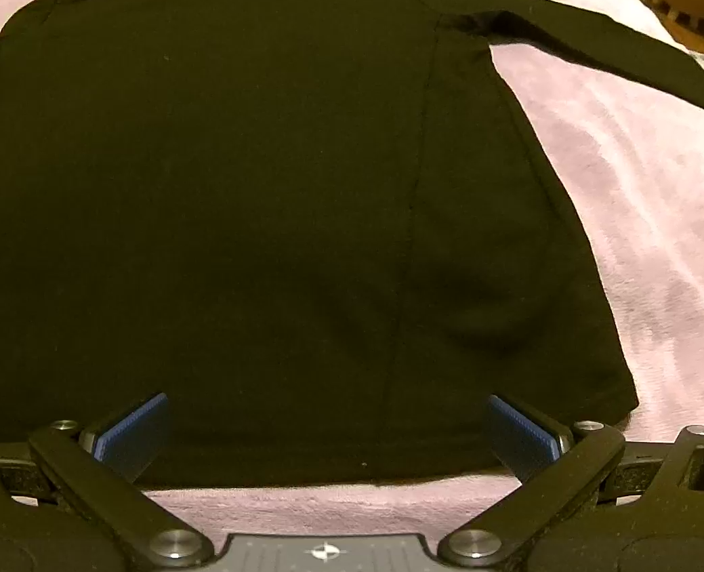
[request] how far the spot at pixel <162, 338> from the black long-sleeved shirt @ <218, 171>
Give it in centimeters. Just the number.
[reply] 10.2
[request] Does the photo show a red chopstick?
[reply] No
